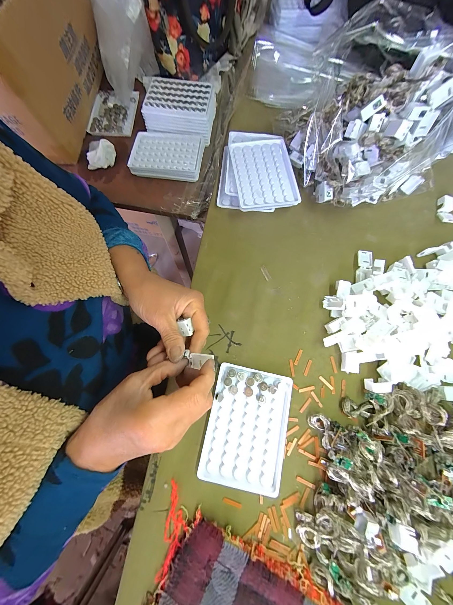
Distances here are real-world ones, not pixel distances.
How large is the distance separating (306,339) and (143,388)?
0.694 ft

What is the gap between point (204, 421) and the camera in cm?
26.4

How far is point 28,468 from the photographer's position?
6.52 inches

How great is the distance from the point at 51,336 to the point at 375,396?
0.369 metres

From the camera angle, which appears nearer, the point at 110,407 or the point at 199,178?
the point at 110,407

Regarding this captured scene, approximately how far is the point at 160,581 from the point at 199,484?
0.297 feet

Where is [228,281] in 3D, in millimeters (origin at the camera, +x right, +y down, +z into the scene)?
(3, -31, 318)

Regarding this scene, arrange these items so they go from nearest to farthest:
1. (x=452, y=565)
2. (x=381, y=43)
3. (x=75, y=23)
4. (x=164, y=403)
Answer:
(x=164, y=403) < (x=452, y=565) < (x=381, y=43) < (x=75, y=23)

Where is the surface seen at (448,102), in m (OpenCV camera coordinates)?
(0.270, -0.243, 0.257)

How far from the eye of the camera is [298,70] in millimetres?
416

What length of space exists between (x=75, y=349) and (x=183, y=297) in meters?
0.126

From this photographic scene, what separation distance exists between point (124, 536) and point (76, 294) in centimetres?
107.9

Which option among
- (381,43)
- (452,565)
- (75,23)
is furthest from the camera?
(75,23)

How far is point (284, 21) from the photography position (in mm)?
440

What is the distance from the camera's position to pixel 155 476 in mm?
247

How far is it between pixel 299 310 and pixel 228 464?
214 mm

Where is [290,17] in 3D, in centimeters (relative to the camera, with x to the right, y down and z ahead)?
(13.2, -58.3, 43.3)

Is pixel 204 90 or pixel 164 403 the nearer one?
pixel 164 403

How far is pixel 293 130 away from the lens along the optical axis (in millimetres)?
369

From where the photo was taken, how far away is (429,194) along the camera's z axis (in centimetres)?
36.2

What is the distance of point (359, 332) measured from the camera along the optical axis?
27.9 cm

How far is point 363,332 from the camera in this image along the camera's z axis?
10.93 inches

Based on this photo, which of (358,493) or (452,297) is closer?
(358,493)
